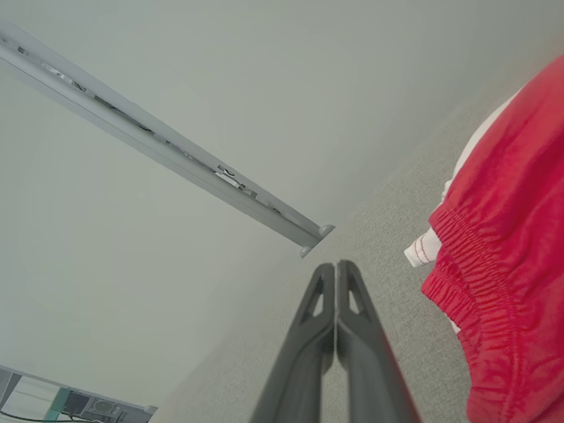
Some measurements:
<question>In this picture, how far from the camera is the surface at <363, 228> in cm? Roughly is fine.</question>
<answer>37</answer>
<question>Compute the depth of the surface at <115, 374> in camera coordinates. Use cm. Roughly is fine.</question>
<answer>114</answer>
<question>Camera distance of the surface at <332, 39> in cm? Roughly is fine.</question>
<answer>57</answer>
<question>distance camera the surface at <96, 356>
Use cm. Roughly is fine.</question>
<answer>109</answer>
